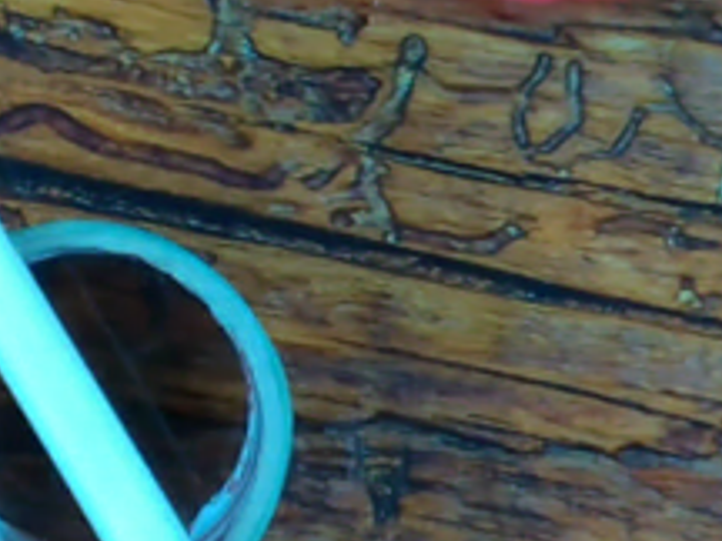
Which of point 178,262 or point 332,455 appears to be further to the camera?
point 332,455

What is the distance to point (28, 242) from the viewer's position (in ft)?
1.00

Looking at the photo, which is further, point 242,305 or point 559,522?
point 559,522

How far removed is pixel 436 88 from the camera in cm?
37.4

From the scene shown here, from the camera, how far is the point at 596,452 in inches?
14.91

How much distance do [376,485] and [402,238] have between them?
61mm

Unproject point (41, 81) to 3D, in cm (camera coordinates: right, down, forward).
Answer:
(-7.8, -4.6, 36.3)

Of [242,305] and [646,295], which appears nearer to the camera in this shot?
[242,305]

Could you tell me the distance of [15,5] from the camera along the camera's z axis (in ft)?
1.19

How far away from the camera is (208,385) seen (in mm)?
368

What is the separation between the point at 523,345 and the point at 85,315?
0.11 meters

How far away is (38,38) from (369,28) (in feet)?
0.27

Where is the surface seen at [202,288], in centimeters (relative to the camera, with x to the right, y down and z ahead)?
(-3.2, 0.4, 30.7)

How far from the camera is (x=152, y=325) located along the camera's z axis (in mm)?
367

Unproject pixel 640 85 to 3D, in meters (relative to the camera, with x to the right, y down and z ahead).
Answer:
(0.070, -0.046, 0.380)

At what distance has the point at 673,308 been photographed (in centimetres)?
38.1

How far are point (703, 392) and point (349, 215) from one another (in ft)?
0.32

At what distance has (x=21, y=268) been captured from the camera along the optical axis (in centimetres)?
28.9

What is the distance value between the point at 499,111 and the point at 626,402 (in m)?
0.08

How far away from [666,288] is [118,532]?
160 mm

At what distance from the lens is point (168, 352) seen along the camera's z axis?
14.46 inches
